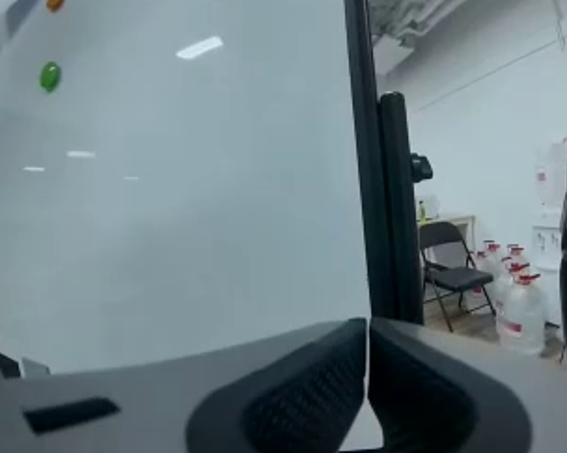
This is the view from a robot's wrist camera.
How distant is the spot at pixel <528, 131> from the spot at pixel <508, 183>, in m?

0.52 m.

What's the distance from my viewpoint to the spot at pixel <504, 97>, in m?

1.83 m.

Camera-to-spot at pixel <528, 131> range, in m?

1.65 m.

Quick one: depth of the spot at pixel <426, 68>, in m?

2.85 m.

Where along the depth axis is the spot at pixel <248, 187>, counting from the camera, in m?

0.23 m.

